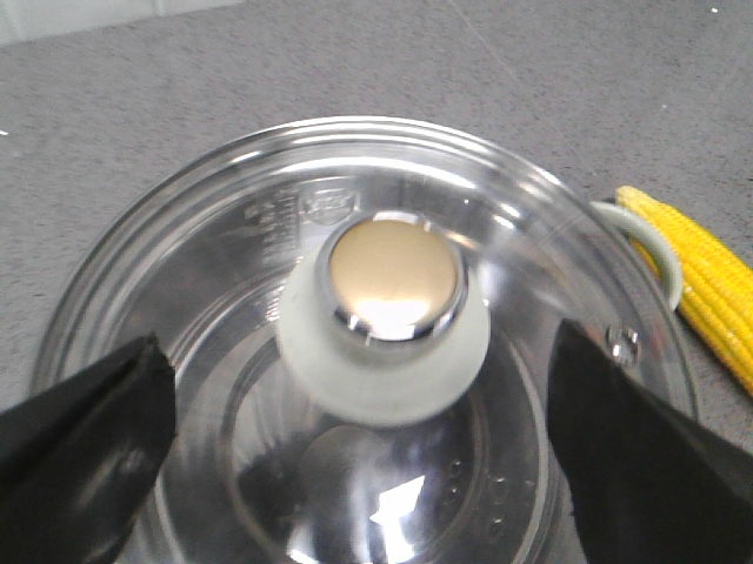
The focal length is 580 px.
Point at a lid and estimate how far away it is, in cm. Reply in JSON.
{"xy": [271, 478], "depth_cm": 28.7}
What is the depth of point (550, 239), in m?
0.265
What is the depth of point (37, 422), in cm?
7.1
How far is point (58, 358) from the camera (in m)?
0.207
